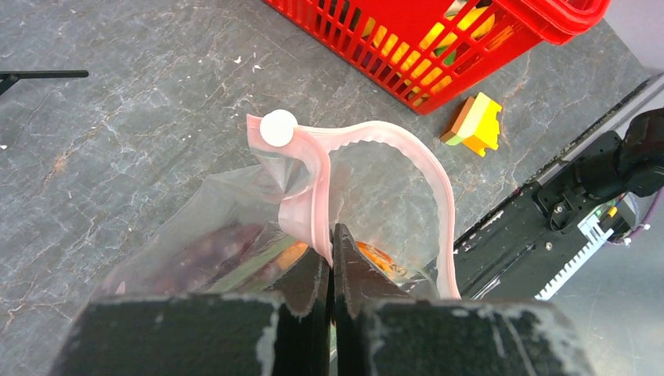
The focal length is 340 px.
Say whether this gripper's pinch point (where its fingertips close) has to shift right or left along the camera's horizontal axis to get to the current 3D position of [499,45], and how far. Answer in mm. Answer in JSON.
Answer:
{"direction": "right", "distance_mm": 142}

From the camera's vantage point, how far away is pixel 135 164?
37.7 cm

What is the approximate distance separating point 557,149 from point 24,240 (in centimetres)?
67.8

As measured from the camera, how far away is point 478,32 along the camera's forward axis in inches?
11.82

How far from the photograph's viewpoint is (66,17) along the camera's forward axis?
0.40m

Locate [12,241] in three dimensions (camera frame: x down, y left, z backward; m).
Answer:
(0.053, 0.326, -0.336)

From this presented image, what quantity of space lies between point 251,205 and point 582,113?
20.86 inches

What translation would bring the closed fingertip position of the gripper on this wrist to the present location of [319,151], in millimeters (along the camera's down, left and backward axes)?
(-35, 6, -2)

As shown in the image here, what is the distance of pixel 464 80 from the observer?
0.35m

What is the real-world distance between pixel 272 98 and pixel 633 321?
57.3 centimetres

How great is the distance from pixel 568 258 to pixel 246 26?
1.767 feet

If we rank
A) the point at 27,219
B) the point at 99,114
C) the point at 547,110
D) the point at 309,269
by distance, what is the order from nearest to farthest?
the point at 309,269 < the point at 27,219 < the point at 99,114 < the point at 547,110

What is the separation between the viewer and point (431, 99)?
16.20 inches

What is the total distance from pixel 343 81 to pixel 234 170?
187 mm

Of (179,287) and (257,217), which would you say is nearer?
(179,287)

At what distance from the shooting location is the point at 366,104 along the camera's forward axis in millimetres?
454

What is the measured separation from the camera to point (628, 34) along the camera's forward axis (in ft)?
1.94

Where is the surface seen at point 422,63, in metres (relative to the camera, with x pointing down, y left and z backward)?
(-0.139, -0.094, -0.371)

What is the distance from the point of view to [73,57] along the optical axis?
0.39 m

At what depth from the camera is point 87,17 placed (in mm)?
403

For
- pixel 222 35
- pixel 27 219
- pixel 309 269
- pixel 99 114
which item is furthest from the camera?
pixel 222 35

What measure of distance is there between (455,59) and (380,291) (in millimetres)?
335

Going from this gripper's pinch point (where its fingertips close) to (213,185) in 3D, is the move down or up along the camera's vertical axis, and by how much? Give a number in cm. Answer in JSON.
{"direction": "up", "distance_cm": 2.3}

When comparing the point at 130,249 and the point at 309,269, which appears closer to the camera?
the point at 309,269

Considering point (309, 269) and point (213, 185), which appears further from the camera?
point (213, 185)

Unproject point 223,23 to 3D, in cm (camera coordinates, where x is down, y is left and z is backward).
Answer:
(-21.5, 14.8, -43.8)

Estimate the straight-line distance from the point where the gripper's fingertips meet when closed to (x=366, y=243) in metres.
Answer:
0.27
